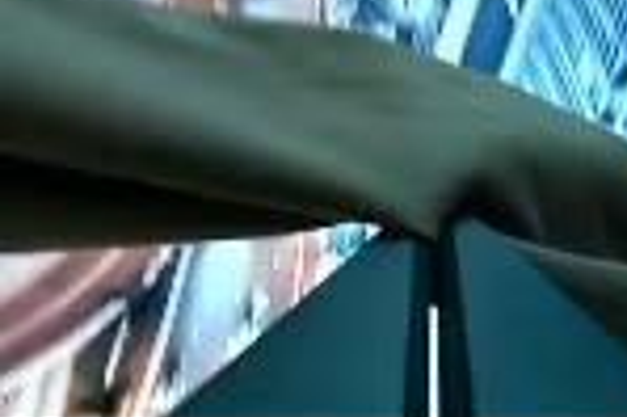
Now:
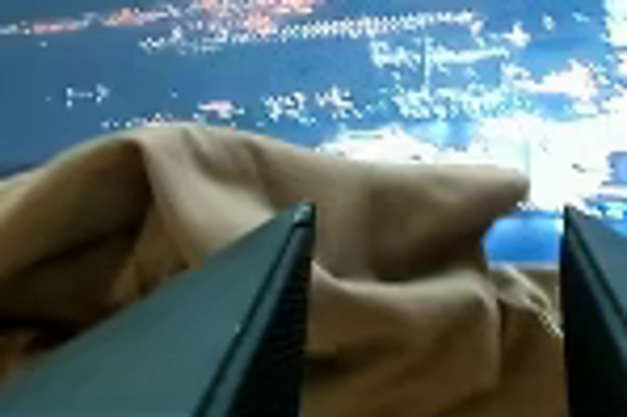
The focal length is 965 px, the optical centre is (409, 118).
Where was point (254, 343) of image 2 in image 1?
on the gripper
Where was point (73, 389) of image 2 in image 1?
on the gripper
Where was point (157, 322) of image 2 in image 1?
on the gripper
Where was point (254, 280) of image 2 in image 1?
on the gripper
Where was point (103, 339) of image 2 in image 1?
on the gripper
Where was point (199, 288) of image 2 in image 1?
on the gripper
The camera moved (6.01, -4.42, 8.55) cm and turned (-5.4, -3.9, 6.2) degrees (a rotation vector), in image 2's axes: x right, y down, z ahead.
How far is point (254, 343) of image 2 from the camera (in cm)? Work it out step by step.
Same point in image 1: it moves with the camera, so can't triangulate
Depth by eye ≈ 12.8 cm
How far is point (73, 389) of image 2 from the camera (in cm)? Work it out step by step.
Same point in image 1: it moves with the camera, so can't triangulate
Depth by eye ≈ 10.1 cm
